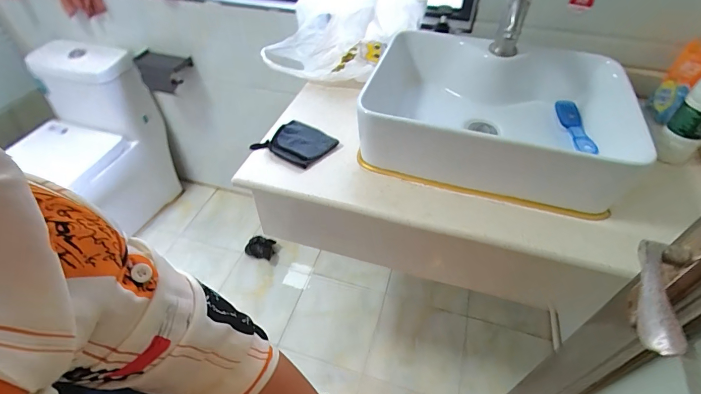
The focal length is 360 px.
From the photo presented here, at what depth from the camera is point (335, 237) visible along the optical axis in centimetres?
71.4

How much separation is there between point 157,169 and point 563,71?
1.343 metres

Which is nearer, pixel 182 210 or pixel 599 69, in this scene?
pixel 599 69

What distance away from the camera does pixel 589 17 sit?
38.83 inches

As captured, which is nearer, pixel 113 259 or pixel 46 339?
pixel 46 339

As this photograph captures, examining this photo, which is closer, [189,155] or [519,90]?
[519,90]

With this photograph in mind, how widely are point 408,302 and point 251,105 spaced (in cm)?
87.7

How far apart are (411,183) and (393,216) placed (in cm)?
8.7

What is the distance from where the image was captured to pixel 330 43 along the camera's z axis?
84.2 cm

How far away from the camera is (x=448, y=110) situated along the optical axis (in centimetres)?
87.8

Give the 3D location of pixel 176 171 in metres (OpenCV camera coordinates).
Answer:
(-0.713, -0.107, 1.489)

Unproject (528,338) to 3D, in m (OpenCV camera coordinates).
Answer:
(0.560, 0.448, 1.143)

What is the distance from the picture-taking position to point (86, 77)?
1.061 metres

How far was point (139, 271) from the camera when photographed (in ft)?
0.792

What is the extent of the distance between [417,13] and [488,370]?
41.54 inches

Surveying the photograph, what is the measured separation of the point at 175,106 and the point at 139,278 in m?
1.105

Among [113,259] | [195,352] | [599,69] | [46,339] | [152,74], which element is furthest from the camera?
[152,74]

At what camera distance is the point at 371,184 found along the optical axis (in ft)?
2.205

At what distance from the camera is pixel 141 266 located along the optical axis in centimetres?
24.3

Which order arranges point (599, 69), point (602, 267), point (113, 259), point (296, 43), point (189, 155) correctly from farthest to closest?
point (189, 155)
point (296, 43)
point (599, 69)
point (602, 267)
point (113, 259)

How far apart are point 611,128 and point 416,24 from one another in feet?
1.747

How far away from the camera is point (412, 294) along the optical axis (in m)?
1.319

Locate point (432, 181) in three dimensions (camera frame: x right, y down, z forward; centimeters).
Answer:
(15.2, -2.9, 67.2)
